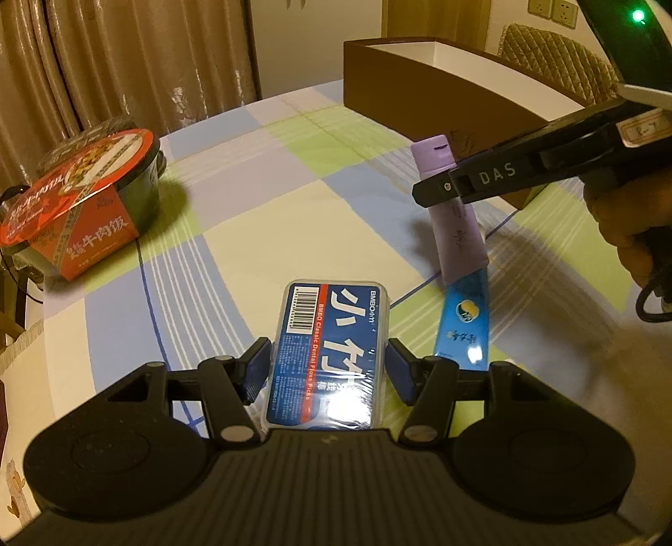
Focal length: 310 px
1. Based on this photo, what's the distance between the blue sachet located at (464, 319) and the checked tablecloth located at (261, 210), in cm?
22.2 cm.
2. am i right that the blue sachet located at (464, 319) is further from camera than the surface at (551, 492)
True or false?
True.
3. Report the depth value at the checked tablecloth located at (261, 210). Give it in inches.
12.5 in.
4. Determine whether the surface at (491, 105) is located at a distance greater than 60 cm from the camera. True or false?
False.
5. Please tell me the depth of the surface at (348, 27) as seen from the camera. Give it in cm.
65.9 cm.
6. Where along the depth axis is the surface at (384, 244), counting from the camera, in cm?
28.4 cm.
